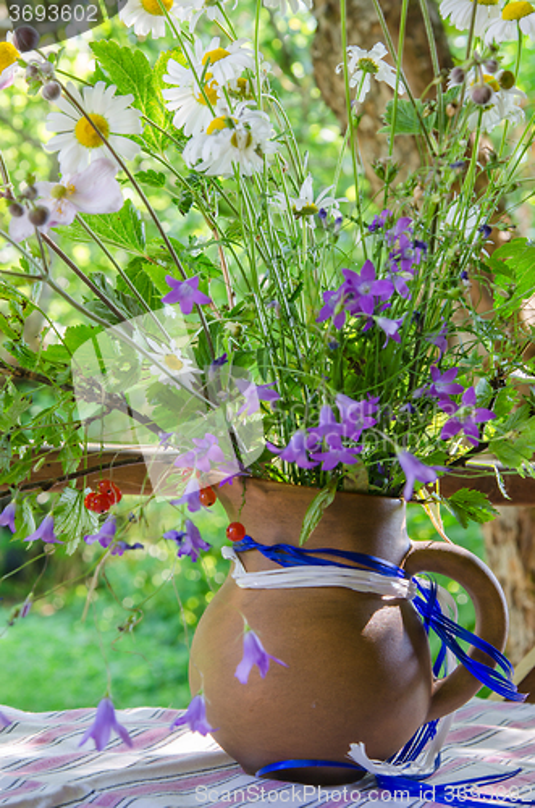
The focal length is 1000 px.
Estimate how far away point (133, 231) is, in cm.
70.1
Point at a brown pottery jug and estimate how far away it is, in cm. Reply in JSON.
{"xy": [332, 639], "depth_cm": 66.4}
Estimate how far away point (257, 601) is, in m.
0.69
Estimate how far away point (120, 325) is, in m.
0.65
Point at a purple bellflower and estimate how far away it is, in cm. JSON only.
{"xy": [464, 417], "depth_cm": 62.3}
